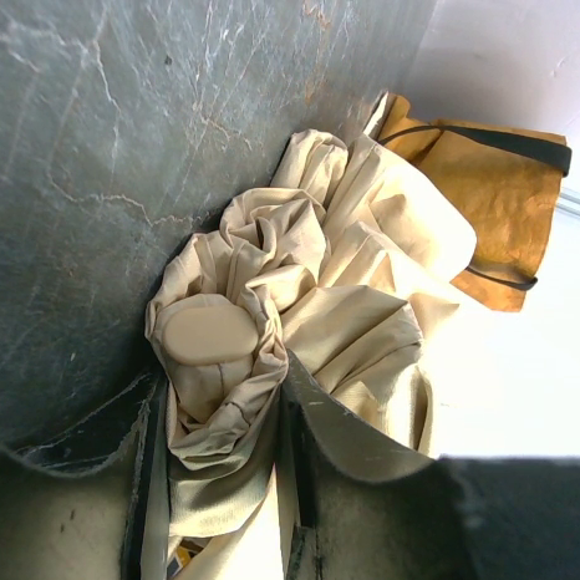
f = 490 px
Is the fabric seen at 340,258 rightward of where the gripper currently is? True or false?
True
Measured only along the gripper's pointing direction, how far away from the fingertips is the fabric seen at 340,258?
The fabric seen at 340,258: 3.3 cm.
In which direction and by how much should the end effector translate sideways to align with the pale round knob seen at 215,335?
That's 0.2 cm left.
